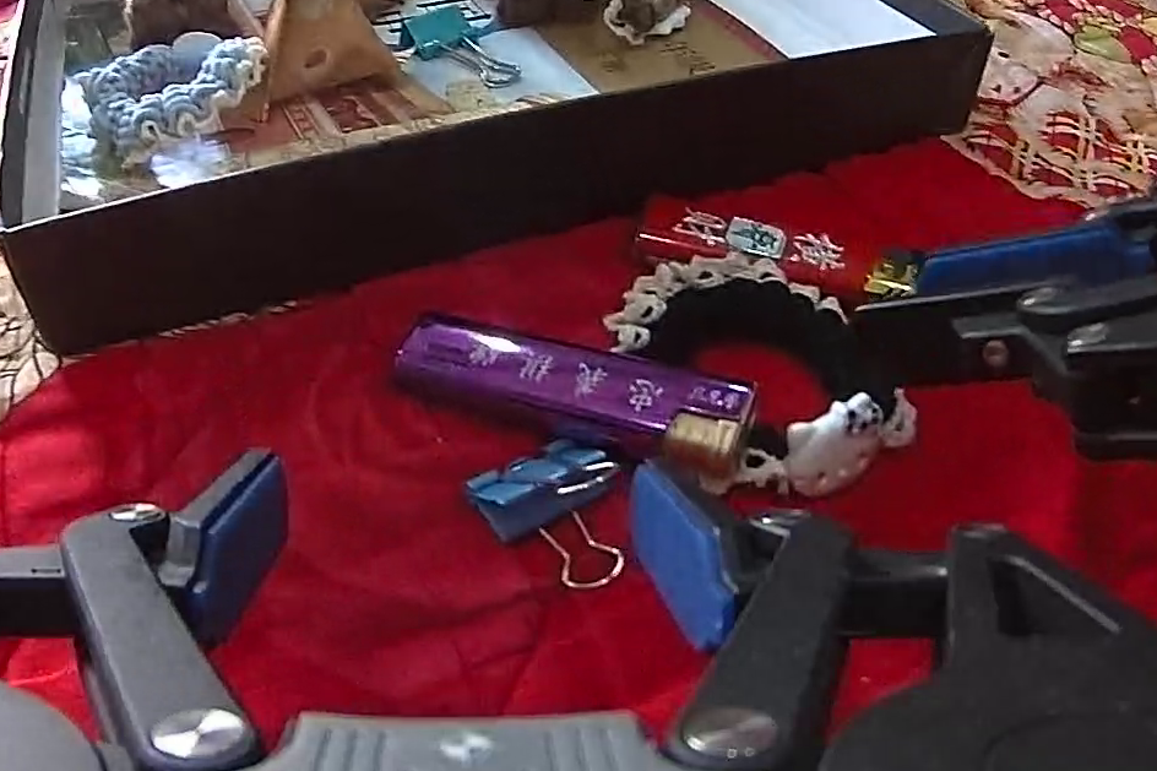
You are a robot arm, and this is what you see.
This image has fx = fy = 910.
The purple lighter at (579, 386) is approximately 1.9cm in width.
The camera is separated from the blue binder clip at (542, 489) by 18.1cm.
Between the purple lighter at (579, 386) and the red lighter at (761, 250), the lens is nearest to the purple lighter.
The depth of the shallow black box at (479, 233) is 24.3cm.
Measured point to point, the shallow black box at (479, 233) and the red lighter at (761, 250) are 7.5cm apart.
